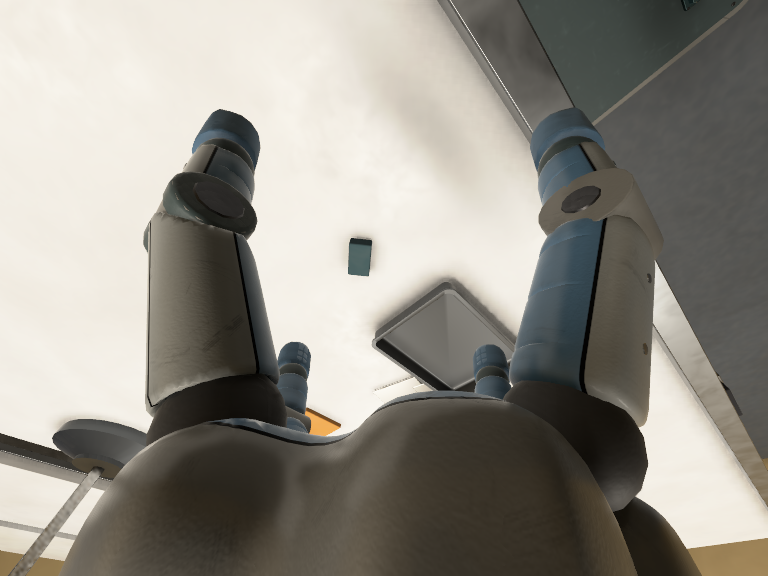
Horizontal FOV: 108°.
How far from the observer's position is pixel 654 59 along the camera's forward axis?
0.757m

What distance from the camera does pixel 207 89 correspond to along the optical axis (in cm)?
28.8

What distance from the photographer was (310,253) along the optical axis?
15.66 inches

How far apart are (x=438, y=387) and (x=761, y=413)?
130.10 inches

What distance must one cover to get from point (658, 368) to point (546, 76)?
22.31 inches

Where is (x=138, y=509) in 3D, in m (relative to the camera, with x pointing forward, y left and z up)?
(0.032, 0.028, -0.025)

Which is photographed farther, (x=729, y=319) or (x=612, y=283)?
(x=729, y=319)

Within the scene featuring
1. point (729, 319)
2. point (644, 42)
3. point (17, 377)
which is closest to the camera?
point (17, 377)

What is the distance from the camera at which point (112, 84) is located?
11.32 inches

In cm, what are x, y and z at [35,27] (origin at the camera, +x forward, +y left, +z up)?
(26.3, 32.7, 24.5)

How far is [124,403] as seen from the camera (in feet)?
2.116

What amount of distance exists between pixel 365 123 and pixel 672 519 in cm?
159.4

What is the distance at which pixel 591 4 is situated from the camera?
69.9 cm

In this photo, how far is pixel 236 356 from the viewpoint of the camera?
52mm

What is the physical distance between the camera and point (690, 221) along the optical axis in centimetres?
127.4

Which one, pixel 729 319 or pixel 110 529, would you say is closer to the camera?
pixel 110 529

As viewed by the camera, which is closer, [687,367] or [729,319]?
[687,367]

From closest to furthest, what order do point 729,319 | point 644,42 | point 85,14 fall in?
point 85,14 < point 644,42 < point 729,319

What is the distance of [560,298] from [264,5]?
350mm

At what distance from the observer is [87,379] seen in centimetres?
59.4

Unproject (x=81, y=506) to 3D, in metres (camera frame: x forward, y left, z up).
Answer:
(1.157, 1.249, -0.902)

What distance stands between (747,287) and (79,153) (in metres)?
2.546

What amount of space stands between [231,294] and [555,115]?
0.414ft
